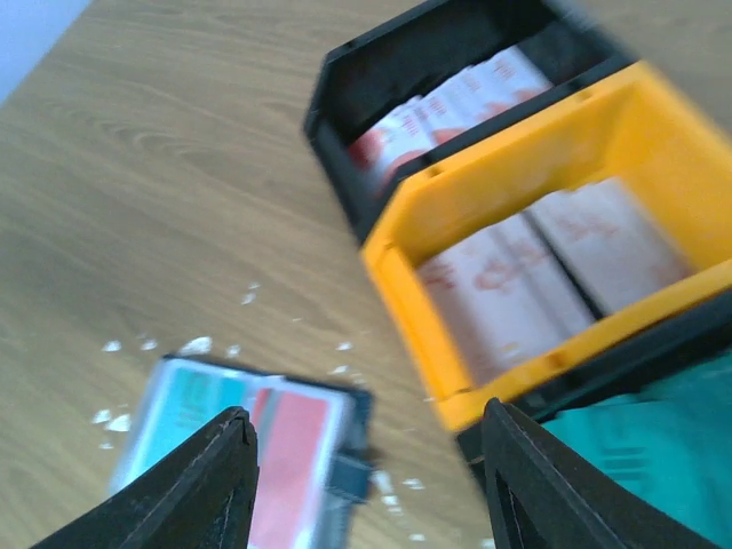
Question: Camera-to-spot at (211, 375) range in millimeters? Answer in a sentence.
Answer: The spot at (211, 375) has a depth from the camera of 297 mm.

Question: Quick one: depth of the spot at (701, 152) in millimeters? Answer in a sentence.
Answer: The distance between the camera and the spot at (701, 152) comes out to 213 mm.

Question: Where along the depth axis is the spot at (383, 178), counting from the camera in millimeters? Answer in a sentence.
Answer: The camera sees the spot at (383, 178) at a depth of 323 mm.

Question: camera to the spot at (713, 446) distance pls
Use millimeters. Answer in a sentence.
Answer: The camera is separated from the spot at (713, 446) by 212 mm.

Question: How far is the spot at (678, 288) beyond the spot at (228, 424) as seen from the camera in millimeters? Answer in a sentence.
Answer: The range offset of the spot at (678, 288) beyond the spot at (228, 424) is 103 mm.

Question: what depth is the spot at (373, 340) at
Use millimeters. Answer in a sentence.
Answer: Seen from the camera, the spot at (373, 340) lies at a depth of 291 mm.

